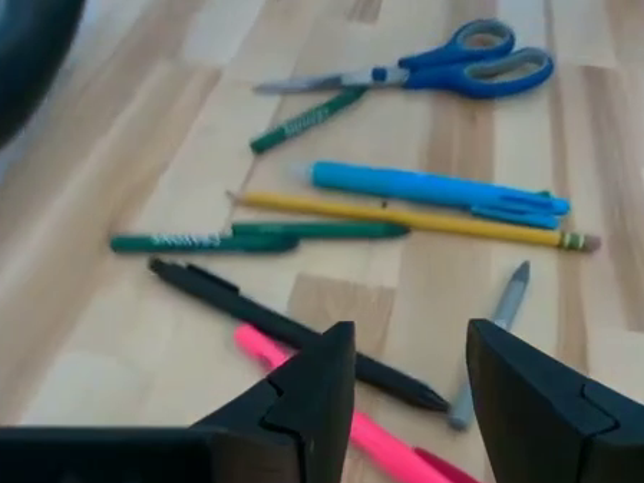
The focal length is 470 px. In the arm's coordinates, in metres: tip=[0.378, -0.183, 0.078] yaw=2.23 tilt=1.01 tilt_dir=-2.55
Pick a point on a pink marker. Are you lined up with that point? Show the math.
Pink marker: at (418, 475)
Spot straight below the gripper: (379, 440)
Error right in the picture: about 0.014 m
Error up in the picture: about -0.012 m
Picture right, in the arm's axes = (cos(yaw), sin(yaw)) = (cos(2.23), sin(2.23)) = (-0.612, 0.790)
Picture up, in the arm's axes = (-sin(yaw), cos(yaw)) = (-0.790, -0.612)
Move = error right * picture right + error up * picture up = 0.014 * (-0.612, 0.790) + (-0.012) * (-0.790, -0.612) = (0.001, 0.018) m
New position = tip + move = (0.378, -0.183) + (0.001, 0.018) = (0.379, -0.165) m
Length of the move = sqrt(0.001^2 + 0.018^2) = 0.018 m
Lined up (within 0.02 m)? 0.018 < 0.02, so yes
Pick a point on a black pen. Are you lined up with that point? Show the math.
Black pen: at (188, 278)
Spot straight below the gripper: (379, 440)
Error right in the picture: about -0.085 m
Error up in the picture: about 0.068 m
Picture right, in the arm's axes = (cos(yaw), sin(yaw)) = (cos(2.23), sin(2.23)) = (-0.612, 0.790)
Picture up, in the arm's axes = (-sin(yaw), cos(yaw)) = (-0.790, -0.612)
Move = error right * picture right + error up * picture up = -0.085 * (-0.612, 0.790) + 0.068 * (-0.790, -0.612) = (-0.002, -0.109) m
New position = tip + move = (0.378, -0.183) + (-0.002, -0.109) = (0.376, -0.292) m
Length of the move = sqrt((-0.002)^2 + (-0.109)^2) = 0.109 m
Lined up (within 0.02 m)? 0.109 >= 0.02, so no
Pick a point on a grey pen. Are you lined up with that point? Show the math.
Grey pen: at (514, 294)
Spot straight below the gripper: (379, 440)
Error right in the picture: about 0.062 m
Error up in the picture: about 0.066 m
Picture right, in the arm's axes = (cos(yaw), sin(yaw)) = (cos(2.23), sin(2.23)) = (-0.612, 0.790)
Picture up, in the arm's axes = (-sin(yaw), cos(yaw)) = (-0.790, -0.612)
Move = error right * picture right + error up * picture up = 0.062 * (-0.612, 0.790) + 0.066 * (-0.790, -0.612) = (-0.090, 0.009) m
New position = tip + move = (0.378, -0.183) + (-0.090, 0.009) = (0.288, -0.174) m
Length of the move = sqrt((-0.090)^2 + 0.009^2) = 0.090 m
Lined up (within 0.02 m)? 0.090 >= 0.02, so no
